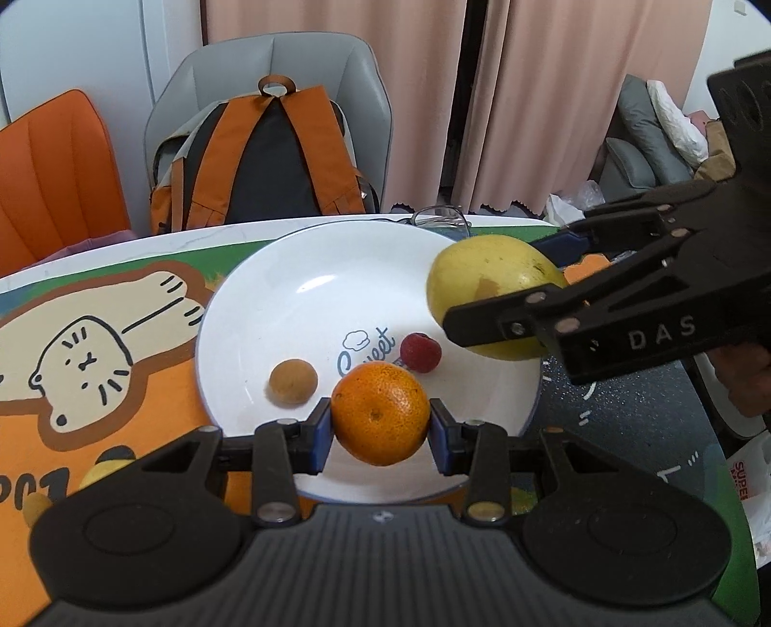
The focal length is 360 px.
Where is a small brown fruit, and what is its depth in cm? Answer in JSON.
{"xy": [293, 381], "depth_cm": 19.5}
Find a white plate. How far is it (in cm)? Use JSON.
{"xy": [289, 298], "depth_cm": 24.9}
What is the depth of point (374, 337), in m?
0.245
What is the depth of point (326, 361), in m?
0.229
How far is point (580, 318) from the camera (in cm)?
9.2
